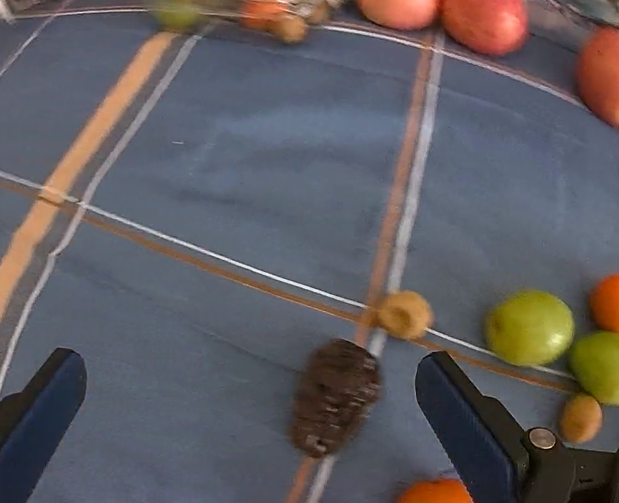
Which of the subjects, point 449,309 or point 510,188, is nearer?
point 449,309

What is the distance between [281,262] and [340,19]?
224mm

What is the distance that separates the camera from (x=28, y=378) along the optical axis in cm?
18.6

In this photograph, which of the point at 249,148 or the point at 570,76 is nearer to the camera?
the point at 249,148

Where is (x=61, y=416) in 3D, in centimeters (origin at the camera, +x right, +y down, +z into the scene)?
(-6.0, 4.2, 7.9)

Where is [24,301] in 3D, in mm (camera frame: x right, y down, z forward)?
(-178, 34, 205)

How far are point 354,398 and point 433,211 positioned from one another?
4.66 inches

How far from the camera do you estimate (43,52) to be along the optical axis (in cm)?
31.0

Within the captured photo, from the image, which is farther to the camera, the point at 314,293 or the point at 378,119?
the point at 378,119

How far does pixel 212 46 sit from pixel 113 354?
0.247m

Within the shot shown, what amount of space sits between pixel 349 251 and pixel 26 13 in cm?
51.3

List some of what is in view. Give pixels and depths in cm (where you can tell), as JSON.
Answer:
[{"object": "dark scaly fruit", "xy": [335, 398], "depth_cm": 16.4}, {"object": "small orange", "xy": [615, 304]}]

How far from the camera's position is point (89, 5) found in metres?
0.341

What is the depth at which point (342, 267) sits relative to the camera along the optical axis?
8.44 inches

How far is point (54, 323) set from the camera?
0.200 m

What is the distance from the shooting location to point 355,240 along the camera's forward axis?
8.67 inches

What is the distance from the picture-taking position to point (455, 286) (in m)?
0.209

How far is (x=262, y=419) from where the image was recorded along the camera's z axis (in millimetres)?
183
